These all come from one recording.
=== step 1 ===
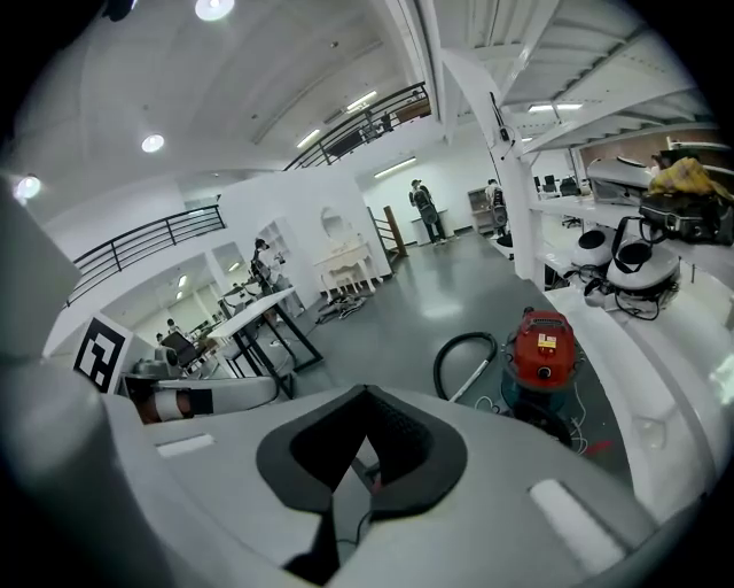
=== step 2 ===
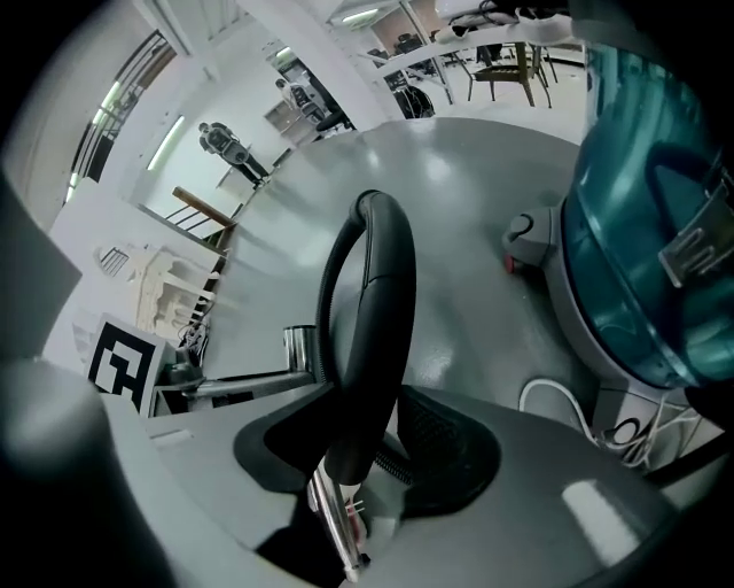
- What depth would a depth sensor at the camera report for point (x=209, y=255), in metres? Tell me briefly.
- Maybe 1.54 meters.
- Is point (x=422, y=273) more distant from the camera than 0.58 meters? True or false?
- false
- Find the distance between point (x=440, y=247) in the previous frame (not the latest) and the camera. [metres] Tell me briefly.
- 3.66 meters or so.
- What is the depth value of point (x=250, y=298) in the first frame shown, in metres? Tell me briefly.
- Somewhere near 3.76 meters.
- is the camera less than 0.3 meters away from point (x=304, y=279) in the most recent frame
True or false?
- false
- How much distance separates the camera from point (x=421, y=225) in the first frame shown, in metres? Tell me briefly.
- Roughly 4.39 meters from the viewpoint.
